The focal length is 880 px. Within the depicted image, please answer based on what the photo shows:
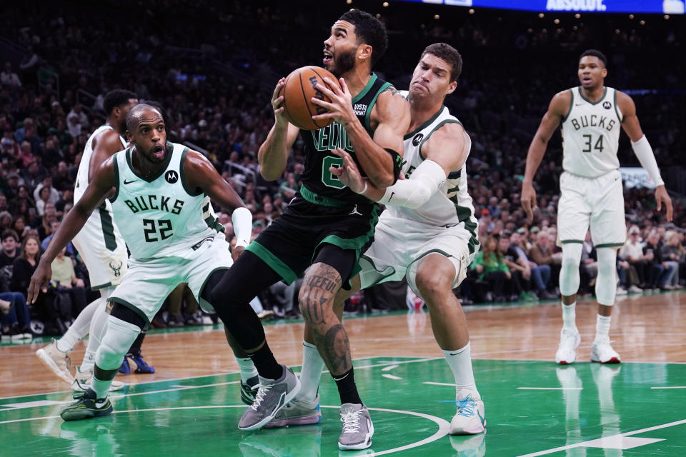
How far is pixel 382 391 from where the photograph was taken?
242 inches

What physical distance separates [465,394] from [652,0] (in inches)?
1064

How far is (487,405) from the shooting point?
5414 mm

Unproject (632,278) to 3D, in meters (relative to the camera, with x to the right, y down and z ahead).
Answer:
(6.29, 1.10, 19.17)

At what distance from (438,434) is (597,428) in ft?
2.64

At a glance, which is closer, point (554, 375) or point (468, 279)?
point (554, 375)

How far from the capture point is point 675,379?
6.15 m

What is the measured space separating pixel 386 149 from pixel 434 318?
1.01 metres

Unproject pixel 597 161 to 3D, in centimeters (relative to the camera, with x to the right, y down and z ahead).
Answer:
(217, -57, 753)

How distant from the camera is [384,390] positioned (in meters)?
6.18

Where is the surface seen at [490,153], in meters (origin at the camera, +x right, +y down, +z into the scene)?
(4.63, -2.34, 27.62)

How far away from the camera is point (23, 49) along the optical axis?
2080cm

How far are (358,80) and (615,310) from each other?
9.53 metres

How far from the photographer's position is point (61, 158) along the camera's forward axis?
15.7 m

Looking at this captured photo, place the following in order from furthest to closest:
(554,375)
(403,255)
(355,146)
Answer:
(554,375) > (403,255) > (355,146)

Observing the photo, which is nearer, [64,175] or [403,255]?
[403,255]

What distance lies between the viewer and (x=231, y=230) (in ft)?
44.0

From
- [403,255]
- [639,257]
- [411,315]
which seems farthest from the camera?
[639,257]

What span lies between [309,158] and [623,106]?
3.92 meters

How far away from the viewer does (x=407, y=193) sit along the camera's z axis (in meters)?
4.31

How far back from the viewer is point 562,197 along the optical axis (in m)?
7.63

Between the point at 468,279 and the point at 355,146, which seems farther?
the point at 468,279

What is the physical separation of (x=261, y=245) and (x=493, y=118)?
27.9 metres
